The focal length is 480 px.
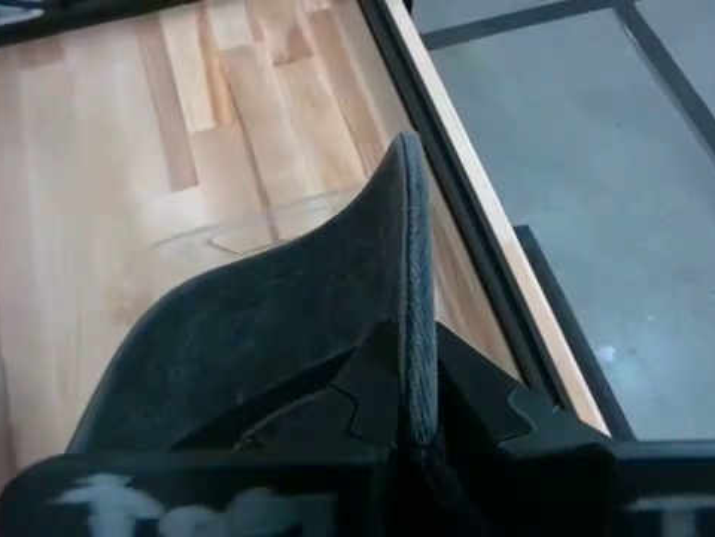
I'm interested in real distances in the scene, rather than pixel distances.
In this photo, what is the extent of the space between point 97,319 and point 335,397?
34.5 cm

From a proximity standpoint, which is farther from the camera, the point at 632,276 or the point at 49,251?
the point at 632,276

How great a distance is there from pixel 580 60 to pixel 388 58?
134.0 centimetres

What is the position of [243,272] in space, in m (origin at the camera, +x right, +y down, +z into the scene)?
(-0.051, 0.002, 0.222)

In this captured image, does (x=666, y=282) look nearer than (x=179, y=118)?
No

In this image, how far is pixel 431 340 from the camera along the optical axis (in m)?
0.087

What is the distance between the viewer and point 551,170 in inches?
53.46

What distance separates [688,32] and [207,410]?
6.410 ft

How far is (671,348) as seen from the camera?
1.189 m

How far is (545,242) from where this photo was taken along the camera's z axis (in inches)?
50.52

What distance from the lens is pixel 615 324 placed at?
1212mm

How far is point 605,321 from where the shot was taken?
1.213m

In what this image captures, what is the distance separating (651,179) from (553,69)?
45.2 cm

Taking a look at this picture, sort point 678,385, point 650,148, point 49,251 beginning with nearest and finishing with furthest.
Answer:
point 49,251
point 678,385
point 650,148

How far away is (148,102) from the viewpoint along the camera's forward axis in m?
0.431

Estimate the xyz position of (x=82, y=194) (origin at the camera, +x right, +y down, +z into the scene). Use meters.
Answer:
(-0.223, -0.060, 0.399)

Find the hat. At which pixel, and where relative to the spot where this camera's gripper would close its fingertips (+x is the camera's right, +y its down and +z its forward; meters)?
(256, 328), offset (-0.056, 0.007, 0.097)

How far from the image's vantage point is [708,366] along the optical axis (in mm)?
1171
